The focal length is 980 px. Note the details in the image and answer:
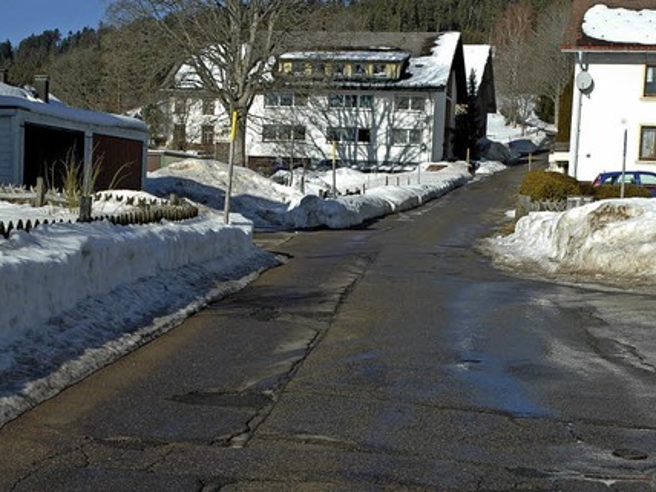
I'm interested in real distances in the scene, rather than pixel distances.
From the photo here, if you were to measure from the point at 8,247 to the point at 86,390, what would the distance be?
7.19ft

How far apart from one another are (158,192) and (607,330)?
29.3 metres

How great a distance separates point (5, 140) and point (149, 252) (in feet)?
57.8

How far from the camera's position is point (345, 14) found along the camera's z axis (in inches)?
2606

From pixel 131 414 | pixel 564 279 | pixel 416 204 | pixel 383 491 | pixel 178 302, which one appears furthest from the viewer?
pixel 416 204

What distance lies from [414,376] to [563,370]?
5.03ft

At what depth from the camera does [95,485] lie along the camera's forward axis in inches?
211

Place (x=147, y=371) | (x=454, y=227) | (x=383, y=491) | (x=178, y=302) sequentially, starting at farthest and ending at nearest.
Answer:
(x=454, y=227) > (x=178, y=302) > (x=147, y=371) > (x=383, y=491)

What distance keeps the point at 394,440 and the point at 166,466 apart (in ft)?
5.12

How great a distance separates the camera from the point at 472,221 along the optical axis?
3583cm

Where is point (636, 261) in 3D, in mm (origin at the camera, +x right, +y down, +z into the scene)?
(5730, 284, 18185)

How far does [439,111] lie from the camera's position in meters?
67.5

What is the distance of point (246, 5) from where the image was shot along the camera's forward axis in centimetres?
4442

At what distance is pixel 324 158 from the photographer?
221 ft

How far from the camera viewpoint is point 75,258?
10.0 m

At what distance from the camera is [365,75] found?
6774cm

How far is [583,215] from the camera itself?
2064cm

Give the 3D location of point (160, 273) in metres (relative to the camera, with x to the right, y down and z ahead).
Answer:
(-2.23, 0.37, 13.02)

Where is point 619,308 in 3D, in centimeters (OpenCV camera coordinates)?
(416, 90, 1397)

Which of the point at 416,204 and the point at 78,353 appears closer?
the point at 78,353

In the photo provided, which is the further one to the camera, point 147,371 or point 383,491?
point 147,371

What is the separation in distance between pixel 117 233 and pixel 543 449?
281 inches

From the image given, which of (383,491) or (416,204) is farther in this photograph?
(416,204)
